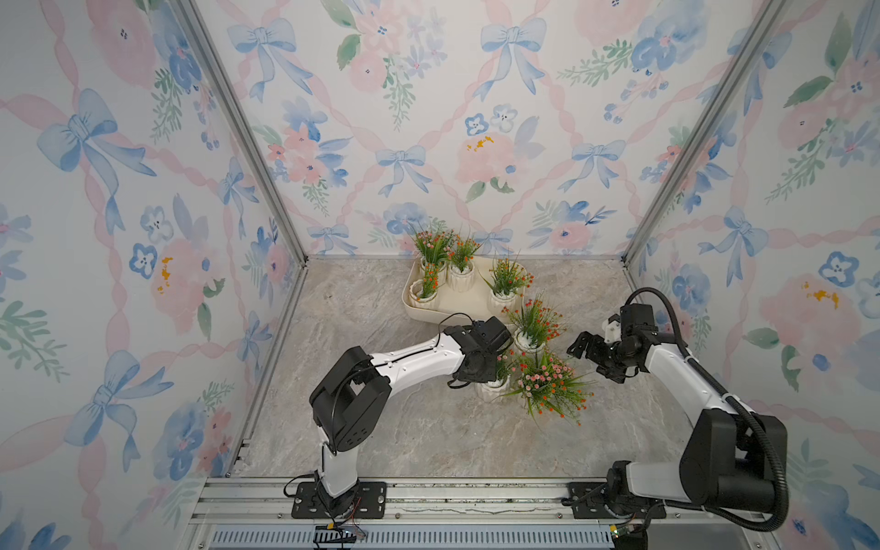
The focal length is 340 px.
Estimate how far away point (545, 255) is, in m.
1.270
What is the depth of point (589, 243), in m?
1.236
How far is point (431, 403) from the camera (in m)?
0.905
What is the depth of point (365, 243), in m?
1.227
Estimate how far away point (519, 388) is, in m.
0.785
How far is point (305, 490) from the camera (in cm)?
76.5
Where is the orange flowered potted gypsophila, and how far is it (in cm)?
(426, 288), 102.9 cm
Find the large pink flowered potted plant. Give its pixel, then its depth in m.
(548, 384), 0.763 m
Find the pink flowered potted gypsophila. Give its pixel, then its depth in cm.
(432, 247), 104.2 cm
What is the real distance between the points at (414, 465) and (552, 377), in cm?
38.4
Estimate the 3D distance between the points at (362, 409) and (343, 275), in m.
0.787
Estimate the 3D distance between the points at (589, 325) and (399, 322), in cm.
58.6
